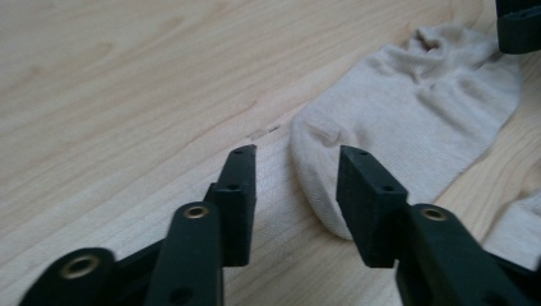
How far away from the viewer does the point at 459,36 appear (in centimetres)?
19.8

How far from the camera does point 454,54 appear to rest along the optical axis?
0.189 meters

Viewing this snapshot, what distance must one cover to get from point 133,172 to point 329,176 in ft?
0.300

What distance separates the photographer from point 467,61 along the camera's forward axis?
0.186 meters

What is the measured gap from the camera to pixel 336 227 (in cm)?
11.9

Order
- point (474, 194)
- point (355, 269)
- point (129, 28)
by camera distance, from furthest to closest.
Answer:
point (129, 28) > point (474, 194) > point (355, 269)

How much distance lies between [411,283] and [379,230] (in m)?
0.014

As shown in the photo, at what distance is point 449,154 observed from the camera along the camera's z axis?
146 mm

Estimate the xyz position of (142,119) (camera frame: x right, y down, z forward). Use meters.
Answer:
(-0.069, -0.018, 0.148)

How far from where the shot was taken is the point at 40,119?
145mm

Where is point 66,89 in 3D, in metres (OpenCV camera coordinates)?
(-0.116, -0.036, 0.156)

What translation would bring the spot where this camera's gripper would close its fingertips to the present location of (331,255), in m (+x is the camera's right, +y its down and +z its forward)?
(0.016, 0.036, 0.003)

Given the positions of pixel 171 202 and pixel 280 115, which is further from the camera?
pixel 280 115

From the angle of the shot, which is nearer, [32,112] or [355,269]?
[355,269]

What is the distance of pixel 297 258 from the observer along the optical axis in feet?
0.377

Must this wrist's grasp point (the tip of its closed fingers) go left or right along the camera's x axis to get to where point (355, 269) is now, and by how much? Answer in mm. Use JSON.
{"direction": "right", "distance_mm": 25}

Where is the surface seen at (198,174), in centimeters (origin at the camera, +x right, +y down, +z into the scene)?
(-3.5, 1.0, 13.3)

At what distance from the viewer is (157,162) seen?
0.135m

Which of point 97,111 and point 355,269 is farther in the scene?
point 97,111

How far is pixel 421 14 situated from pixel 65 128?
0.252 metres

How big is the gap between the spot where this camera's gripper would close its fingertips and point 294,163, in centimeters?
2.3

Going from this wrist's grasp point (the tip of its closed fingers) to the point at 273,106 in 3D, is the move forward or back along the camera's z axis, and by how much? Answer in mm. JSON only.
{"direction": "forward", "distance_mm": 44}

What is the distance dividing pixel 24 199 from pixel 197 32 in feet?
0.446

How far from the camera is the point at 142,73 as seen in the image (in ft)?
0.544

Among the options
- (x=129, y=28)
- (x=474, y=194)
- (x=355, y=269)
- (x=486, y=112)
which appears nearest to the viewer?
(x=355, y=269)

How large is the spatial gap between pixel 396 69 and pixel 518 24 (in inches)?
2.69

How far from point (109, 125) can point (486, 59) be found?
24.1cm
